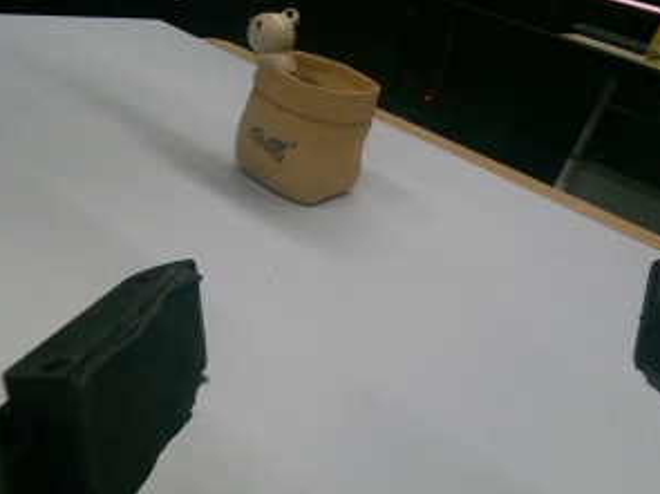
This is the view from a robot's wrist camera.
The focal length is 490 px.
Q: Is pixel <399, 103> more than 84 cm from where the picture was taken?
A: yep
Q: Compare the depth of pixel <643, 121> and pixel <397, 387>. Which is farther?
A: pixel <643, 121>
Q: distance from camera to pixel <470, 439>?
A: 18.7 cm
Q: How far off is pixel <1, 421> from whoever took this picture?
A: 6.1 cm
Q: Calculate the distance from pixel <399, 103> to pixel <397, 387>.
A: 174.0 cm
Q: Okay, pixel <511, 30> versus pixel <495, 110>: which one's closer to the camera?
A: pixel <511, 30>
